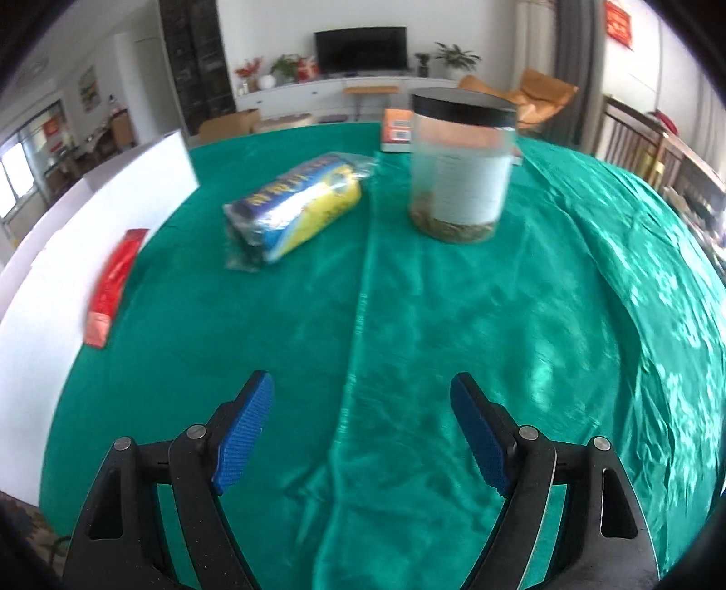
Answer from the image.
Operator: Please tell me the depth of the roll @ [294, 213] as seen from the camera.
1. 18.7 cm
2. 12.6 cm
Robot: 1.
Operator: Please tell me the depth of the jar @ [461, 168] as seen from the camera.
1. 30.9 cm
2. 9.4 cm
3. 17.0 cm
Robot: 3.
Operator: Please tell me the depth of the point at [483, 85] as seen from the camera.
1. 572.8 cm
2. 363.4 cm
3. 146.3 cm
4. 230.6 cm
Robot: 3.
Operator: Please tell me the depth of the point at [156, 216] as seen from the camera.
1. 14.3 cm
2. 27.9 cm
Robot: 2.
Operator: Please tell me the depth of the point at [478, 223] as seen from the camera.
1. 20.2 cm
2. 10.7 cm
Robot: 1.
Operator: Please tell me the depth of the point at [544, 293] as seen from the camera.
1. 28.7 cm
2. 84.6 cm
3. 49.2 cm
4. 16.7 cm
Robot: 4.
